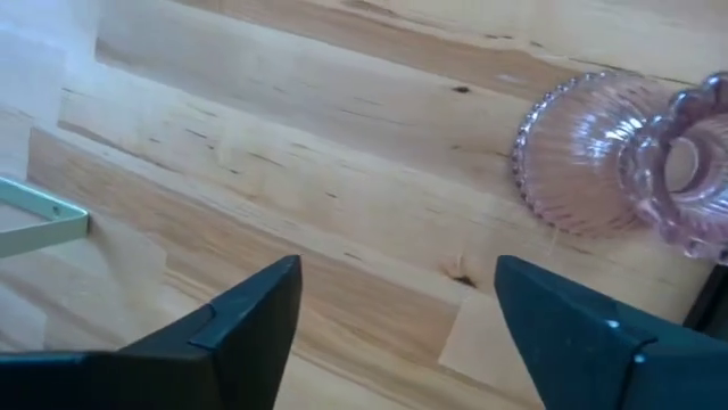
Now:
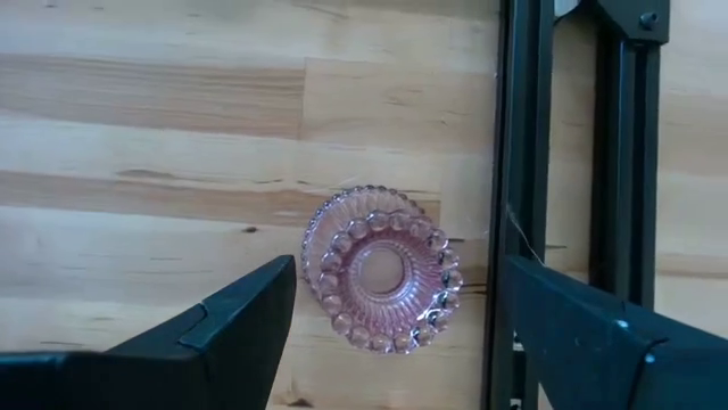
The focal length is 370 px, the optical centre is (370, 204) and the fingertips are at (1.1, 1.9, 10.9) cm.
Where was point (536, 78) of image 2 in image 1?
out of view
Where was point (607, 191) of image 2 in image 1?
out of view
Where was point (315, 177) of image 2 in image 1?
[553, 40]
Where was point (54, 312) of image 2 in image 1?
[262, 127]
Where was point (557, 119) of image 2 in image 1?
out of view
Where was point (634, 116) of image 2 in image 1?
out of view
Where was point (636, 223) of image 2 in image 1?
out of view
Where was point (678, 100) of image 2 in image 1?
out of view
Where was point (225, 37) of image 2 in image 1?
out of view
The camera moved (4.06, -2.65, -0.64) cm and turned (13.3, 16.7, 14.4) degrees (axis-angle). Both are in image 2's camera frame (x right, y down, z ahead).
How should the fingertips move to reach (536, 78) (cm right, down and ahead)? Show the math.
In image 1: out of view, so can't triangulate
Estimated depth ≈ 17.5 cm
Right of the camera = (x - centre x) · depth / focal length = (536 - 370) · 17.5 / 370 = 7.9 cm
Down from the camera = (y - centre y) · depth / focal length = (78 - 204) · 17.5 / 370 = -6.0 cm
From the fingertips = (right, down, depth) - fingertips = (7.9, -6.0, 17.5) - (1.1, 1.9, 10.9) = (6.8, -7.9, 6.6) cm
Is that point where the fingertips would close? no
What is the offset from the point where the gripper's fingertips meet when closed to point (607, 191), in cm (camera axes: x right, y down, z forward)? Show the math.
In image 1: out of view, so can't triangulate
Estimated depth ≈ 18.0 cm
Right of the camera ≈ 11.7 cm
Down from the camera ≈ -0.6 cm
From the fingertips = (right, down, depth) - fingertips = (11.7, -0.6, 18.0) - (1.1, 1.9, 10.9) = (10.6, -2.5, 7.1) cm
Is that point where the fingertips would close? no
